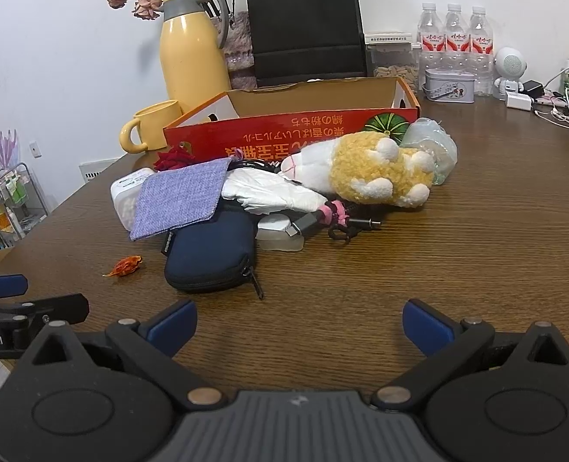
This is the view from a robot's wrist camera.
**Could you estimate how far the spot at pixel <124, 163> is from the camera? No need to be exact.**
56 centimetres

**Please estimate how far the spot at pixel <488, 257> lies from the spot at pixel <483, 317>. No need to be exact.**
6 centimetres

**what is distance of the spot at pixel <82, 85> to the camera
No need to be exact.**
99 centimetres

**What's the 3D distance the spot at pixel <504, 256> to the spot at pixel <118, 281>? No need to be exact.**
33 centimetres

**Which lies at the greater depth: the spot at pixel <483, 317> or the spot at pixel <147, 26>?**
the spot at pixel <147, 26>

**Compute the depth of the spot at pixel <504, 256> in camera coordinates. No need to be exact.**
21 centimetres

